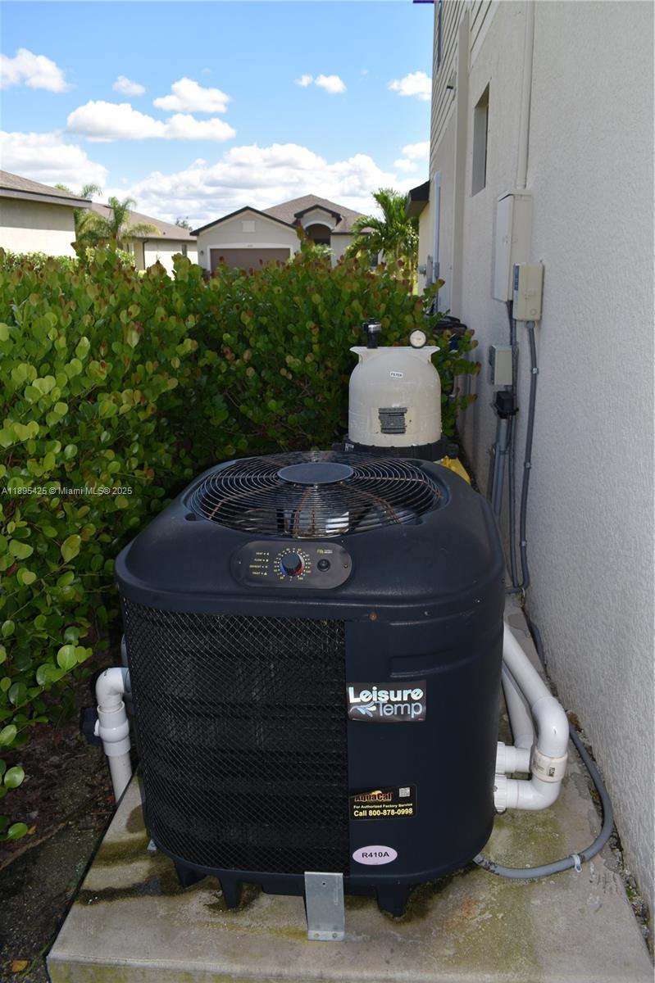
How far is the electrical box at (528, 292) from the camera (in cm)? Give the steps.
Edge pixels: (528, 262), (526, 322)
Real size ≈ 24.0 cm
Size in the image = sqrt((528 - 526)^2 + (322 - 262)^2) = 60 px
Focal length ≈ 740 px
Depth = focal length * real size / size in the image = 740 * 24.0 / 60 = 296.0 cm
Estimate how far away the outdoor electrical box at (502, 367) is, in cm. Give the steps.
Edge pixels: (500, 345), (501, 390)
Real size ≈ 22.0 cm
Size in the image = sqrt((501 - 500)^2 + (390 - 345)^2) = 45 px
Depth = focal length * real size / size in the image = 740 * 22.0 / 45 = 361.8 cm
